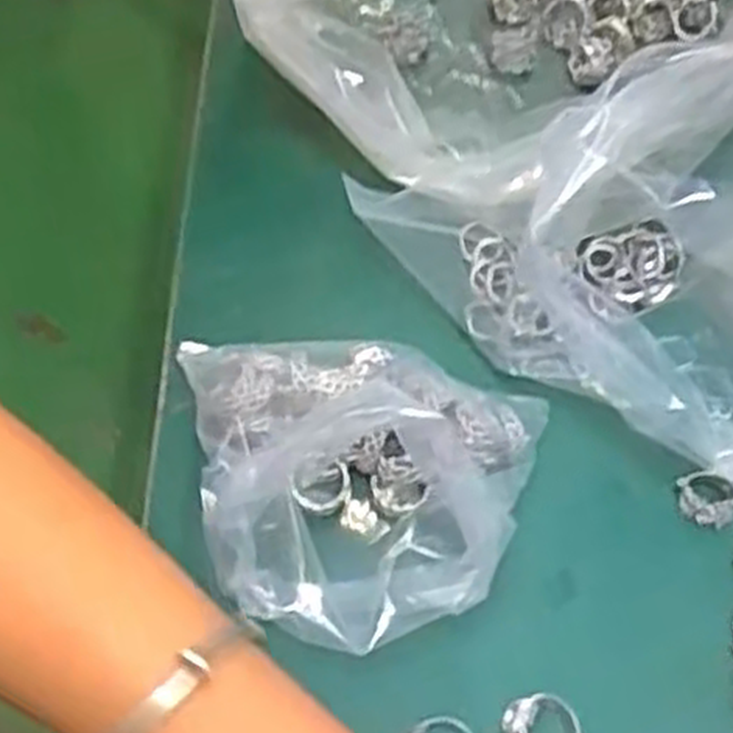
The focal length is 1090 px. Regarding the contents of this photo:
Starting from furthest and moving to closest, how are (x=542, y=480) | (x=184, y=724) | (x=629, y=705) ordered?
(x=542, y=480), (x=629, y=705), (x=184, y=724)

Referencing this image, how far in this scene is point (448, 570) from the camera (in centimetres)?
35.8

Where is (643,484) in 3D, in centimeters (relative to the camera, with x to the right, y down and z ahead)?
(10.8, 4.6, 42.3)

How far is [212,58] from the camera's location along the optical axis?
0.50 m

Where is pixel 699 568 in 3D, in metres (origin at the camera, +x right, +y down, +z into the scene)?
(0.125, 0.076, 0.406)

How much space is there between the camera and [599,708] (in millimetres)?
377

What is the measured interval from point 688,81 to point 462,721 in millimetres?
240

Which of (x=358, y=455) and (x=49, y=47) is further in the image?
(x=49, y=47)

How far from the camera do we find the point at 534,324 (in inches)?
17.53

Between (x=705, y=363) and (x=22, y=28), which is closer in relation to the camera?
(x=705, y=363)

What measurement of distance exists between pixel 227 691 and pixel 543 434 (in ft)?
0.62

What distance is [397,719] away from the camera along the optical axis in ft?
1.18

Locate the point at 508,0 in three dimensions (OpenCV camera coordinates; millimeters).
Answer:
(69, -178, 545)

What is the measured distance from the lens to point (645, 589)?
1.314 feet

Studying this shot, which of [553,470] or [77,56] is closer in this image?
[553,470]

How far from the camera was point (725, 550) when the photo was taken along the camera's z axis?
0.41 m

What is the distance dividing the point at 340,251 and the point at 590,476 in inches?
5.45

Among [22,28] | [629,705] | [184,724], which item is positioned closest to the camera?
[184,724]

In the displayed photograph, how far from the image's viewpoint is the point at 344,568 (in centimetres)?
38.0

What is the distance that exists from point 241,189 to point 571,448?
18.5 cm

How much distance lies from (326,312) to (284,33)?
0.11 m

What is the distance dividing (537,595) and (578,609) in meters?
0.01

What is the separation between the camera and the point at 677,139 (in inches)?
17.37
